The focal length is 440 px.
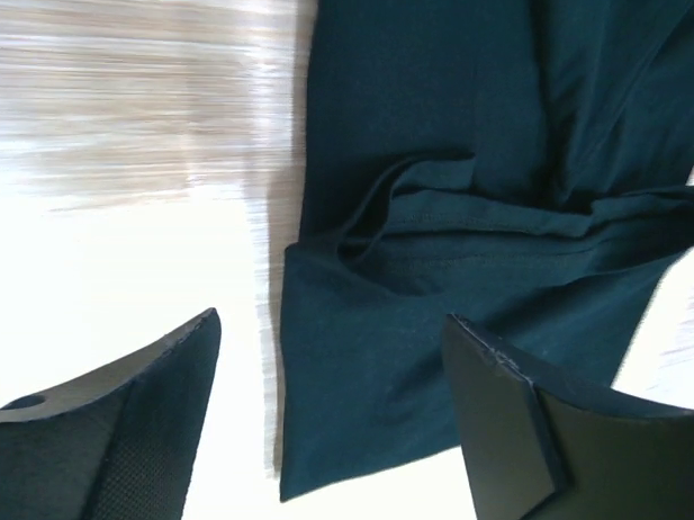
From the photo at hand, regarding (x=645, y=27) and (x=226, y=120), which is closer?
(x=226, y=120)

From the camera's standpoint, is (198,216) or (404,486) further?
(404,486)

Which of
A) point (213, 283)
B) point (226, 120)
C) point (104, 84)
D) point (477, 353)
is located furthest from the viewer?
point (213, 283)

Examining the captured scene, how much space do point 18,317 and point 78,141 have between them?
0.082 m

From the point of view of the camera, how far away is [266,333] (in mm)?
234

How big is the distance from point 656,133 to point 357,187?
190mm

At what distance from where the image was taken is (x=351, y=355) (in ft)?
0.794

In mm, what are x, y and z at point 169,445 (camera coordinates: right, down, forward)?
(-40, 42, 99)

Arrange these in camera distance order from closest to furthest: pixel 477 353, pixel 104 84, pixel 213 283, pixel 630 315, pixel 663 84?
1. pixel 477 353
2. pixel 104 84
3. pixel 213 283
4. pixel 663 84
5. pixel 630 315

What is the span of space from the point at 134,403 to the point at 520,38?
21.3cm

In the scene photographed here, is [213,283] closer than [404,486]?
Yes

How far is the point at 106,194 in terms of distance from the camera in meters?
0.173

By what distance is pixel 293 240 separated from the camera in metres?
0.213

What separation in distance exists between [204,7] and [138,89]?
3.8 centimetres

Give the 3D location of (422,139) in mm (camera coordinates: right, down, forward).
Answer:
(35, -56, 204)

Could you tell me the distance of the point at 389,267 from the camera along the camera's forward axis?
22.3 centimetres

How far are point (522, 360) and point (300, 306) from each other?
0.128 m

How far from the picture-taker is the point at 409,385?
0.276 metres

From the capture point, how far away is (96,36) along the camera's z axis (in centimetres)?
14.8

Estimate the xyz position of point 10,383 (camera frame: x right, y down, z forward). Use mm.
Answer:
(-151, 55, 195)

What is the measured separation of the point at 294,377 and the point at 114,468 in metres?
0.161

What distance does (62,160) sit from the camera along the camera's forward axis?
162 mm

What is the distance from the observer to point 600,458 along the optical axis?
0.060 meters
